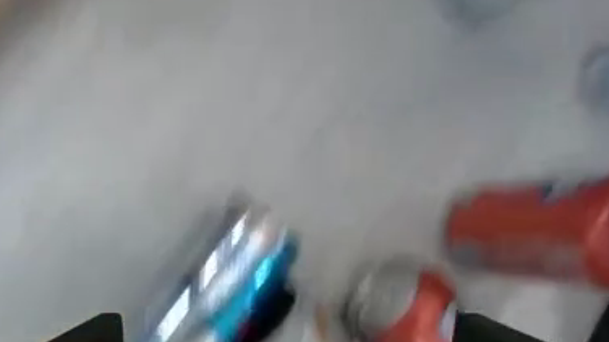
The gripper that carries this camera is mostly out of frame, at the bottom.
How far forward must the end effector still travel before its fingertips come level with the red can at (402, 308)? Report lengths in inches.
7.4
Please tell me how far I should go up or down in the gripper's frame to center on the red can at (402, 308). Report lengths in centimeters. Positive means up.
-8.9
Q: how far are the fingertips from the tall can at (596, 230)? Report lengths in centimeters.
24.6
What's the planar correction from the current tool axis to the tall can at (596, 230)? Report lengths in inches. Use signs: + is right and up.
(7.1, -1.3)
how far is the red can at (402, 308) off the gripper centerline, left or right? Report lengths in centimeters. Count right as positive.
8.9
